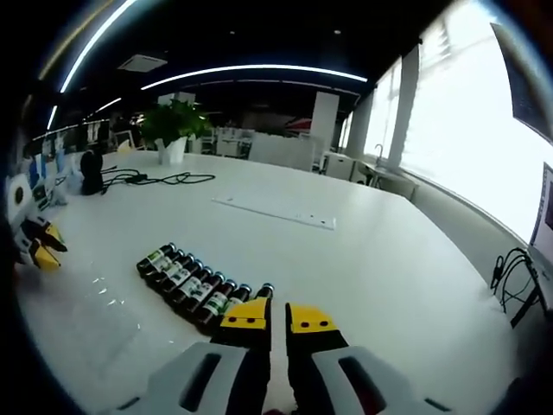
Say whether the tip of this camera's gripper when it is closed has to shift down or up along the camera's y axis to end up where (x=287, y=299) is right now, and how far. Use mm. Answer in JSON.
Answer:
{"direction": "down", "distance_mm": 46}

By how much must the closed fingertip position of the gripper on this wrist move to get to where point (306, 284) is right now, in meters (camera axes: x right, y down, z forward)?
(0.018, 0.039, 0.099)

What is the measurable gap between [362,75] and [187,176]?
167.52 inches

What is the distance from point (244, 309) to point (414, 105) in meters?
2.548

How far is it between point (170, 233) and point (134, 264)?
0.098m

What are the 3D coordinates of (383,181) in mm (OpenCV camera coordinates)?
(948, -306, 1546)

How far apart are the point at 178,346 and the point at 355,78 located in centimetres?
459.9

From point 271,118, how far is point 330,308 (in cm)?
574.2

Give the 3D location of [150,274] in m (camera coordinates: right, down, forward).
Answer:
(-0.161, 0.074, 0.169)

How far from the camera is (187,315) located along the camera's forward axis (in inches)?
5.83

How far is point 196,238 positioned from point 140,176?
0.434 meters

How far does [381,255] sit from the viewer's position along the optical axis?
31.1cm

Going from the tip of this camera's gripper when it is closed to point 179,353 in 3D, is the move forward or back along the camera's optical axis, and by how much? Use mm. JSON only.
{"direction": "back", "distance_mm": 19}

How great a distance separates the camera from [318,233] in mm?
362

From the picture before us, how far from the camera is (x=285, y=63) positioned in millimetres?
3067

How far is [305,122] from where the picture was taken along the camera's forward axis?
501.0 centimetres

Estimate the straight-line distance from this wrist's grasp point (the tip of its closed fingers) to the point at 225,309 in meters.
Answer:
0.084

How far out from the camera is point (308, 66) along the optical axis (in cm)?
303.3

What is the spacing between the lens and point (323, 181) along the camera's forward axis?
0.801m

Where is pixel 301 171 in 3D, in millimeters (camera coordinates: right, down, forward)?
(91, -218, 939)

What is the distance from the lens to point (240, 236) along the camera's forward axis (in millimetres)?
309

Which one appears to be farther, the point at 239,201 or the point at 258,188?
the point at 258,188

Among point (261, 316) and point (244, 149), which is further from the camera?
point (244, 149)

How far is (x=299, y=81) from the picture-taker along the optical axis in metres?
4.019

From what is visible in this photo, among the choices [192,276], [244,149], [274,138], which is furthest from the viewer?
[244,149]

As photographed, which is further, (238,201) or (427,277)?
(238,201)

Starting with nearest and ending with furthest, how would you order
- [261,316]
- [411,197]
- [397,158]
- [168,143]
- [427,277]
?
1. [261,316]
2. [427,277]
3. [168,143]
4. [411,197]
5. [397,158]
